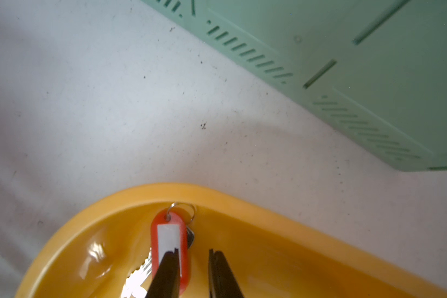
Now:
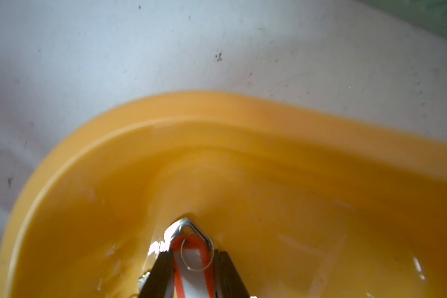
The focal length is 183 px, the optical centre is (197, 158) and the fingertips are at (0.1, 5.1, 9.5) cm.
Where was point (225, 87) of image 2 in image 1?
[206, 150]
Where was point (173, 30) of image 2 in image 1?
[169, 100]
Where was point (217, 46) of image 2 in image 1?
[202, 118]
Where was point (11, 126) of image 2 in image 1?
[3, 155]
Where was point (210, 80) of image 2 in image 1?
[195, 142]
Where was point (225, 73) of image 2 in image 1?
[207, 138]
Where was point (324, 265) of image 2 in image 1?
out of view
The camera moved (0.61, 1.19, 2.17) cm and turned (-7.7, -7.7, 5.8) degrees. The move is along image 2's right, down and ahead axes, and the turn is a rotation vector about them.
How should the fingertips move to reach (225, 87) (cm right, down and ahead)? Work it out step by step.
In image 1: (206, 150)
Lens distortion: small, but non-square pixels can throw off triangulation
Depth by eye ≈ 9.6 cm
Right of the camera ≈ 1.5 cm
Down from the camera ≈ -3.5 cm
Offset = (right, down, depth) − fingertips = (1.5, -3.5, 9.6) − (0.1, 5.1, 9.5) = (1.4, -8.6, 0.1) cm
Between the fingers? no
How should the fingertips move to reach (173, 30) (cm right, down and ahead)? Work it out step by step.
In image 1: (169, 100)
Lens distortion: small, but non-square pixels can throw off triangulation
Depth by eye ≈ 9.8 cm
Right of the camera ≈ -1.3 cm
Down from the camera ≈ -6.4 cm
Offset = (right, down, depth) − fingertips = (-1.3, -6.4, 9.8) − (0.1, 5.1, 9.5) = (-1.4, -11.5, 0.3) cm
Between the fingers? no
